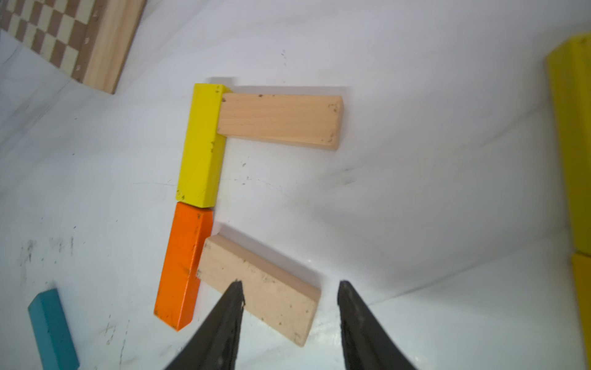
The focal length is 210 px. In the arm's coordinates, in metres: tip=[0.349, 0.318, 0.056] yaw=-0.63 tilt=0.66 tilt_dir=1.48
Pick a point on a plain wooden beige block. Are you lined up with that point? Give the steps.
Plain wooden beige block: pixel (282, 299)
Going straight down, the gripper lands at: (314, 267)
Offset right in the image: about -0.015 m
Offset up in the image: about -0.016 m
Image right, in the arm's axes = (cos(yaw), sin(yaw)) = (cos(-0.63), sin(-0.63)) = (0.808, -0.589)
Image up, in the arm's axes = (-sin(yaw), cos(yaw)) = (0.589, 0.808)
Move = offset right * image right + offset up * image up = -0.015 * (0.808, -0.589) + (-0.016) * (0.589, 0.808) = (-0.022, -0.004) m
Goal = tip + move = (0.349, 0.318) + (-0.022, -0.004) = (0.327, 0.314) m
Distance to move = sqrt((-0.022)^2 + (-0.004)^2) = 0.022 m
Lined up (within 0.02 m)? 0.022 >= 0.02, so no
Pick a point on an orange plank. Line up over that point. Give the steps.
Orange plank: pixel (194, 220)
Going straight down, the gripper lands at: (314, 267)
Offset right in the image: about -0.087 m
Offset up in the image: about 0.026 m
Image right, in the arm's axes = (cos(yaw), sin(yaw)) = (cos(-0.63), sin(-0.63)) = (0.808, -0.589)
Image up, in the arm's axes = (-sin(yaw), cos(yaw)) = (0.589, 0.808)
Move = offset right * image right + offset up * image up = -0.087 * (0.808, -0.589) + 0.026 * (0.589, 0.808) = (-0.055, 0.072) m
Goal = tip + move = (0.349, 0.318) + (-0.055, 0.072) = (0.294, 0.390) m
Distance to move = sqrt((-0.055)^2 + 0.072^2) = 0.091 m
Lined up before the move (within 0.02 m)? 0.091 >= 0.02, so no
